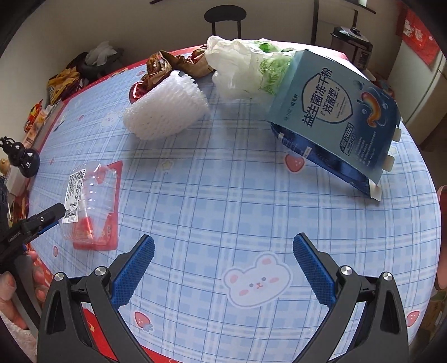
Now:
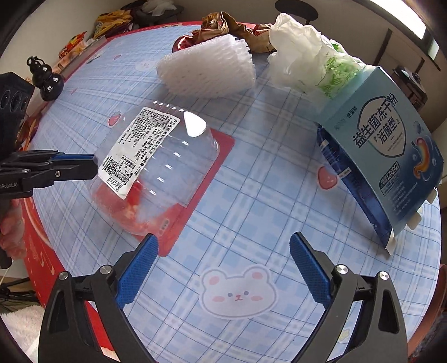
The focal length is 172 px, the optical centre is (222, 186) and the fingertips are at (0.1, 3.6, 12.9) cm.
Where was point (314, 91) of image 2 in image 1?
[259, 94]
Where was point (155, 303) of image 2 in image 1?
[193, 317]
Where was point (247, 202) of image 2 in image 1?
[236, 207]
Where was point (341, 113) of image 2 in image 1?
[286, 105]
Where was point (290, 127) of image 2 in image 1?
[249, 132]
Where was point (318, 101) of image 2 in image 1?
[265, 101]
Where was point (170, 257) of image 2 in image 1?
[192, 274]
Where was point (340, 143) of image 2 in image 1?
[292, 130]
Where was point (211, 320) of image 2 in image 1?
[245, 312]
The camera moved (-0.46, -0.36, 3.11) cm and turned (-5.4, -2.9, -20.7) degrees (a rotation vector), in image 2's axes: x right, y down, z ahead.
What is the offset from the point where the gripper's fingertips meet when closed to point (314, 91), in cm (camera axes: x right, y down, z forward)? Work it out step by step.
Match in image 1: (259, 94)
Lens distortion: too large to triangulate
Estimated depth ≈ 15.0 cm
Right of the camera ≈ 10.2 cm
Down from the camera ≈ -10.6 cm
Offset = (right, down, depth) - fingertips = (10.2, -10.6, 15.0) - (0.1, 3.6, 12.9) = (10.1, -14.2, 2.1) cm
If I closed now, would that point be between the fingertips? no
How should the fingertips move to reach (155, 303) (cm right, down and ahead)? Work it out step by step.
Match in image 1: (193, 317)
Lens distortion: significant, but it mostly cancels in the depth
With the camera's turn undone = (193, 317) rotated by (5.4, 2.9, 20.7) degrees = (165, 276)
Parallax in y = 276 - 303 = -27 px
Pixels from centre = 276 - 186 = 90 px
Depth = (focal length * move down - pixels from centre * move ahead) / parallax = (172 * (-0.36) - 90 * 3.11) / (-27) = (-61.92 - 279.9) / (-27) = -341.82 / (-27) = 12.7 cm
Right of the camera ≈ -6.4 cm
Down from the camera ≈ 11.3 cm
Offset = (right, down, depth) - fingertips = (-6.4, 11.3, 12.7) - (0.1, 3.6, 12.9) = (-6.5, 7.7, -0.2) cm
If I closed now, would that point be between the fingertips? no
